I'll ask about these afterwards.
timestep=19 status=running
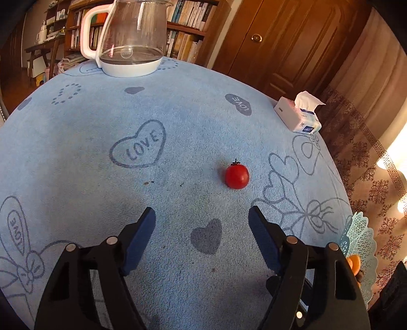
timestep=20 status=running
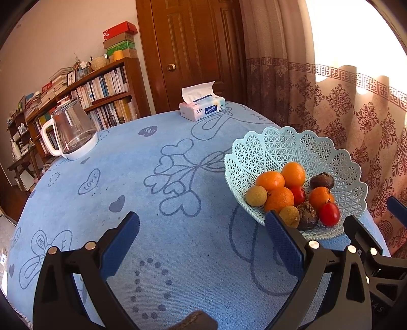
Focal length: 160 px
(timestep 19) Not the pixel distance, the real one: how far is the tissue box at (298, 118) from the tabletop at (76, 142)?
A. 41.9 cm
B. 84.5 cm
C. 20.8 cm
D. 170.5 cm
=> A
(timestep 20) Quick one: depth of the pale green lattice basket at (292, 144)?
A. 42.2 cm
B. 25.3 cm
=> B
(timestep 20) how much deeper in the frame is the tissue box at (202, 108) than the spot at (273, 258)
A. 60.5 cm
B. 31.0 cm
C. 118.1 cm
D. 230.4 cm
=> B
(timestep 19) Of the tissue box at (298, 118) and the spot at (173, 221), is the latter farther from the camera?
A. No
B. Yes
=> A
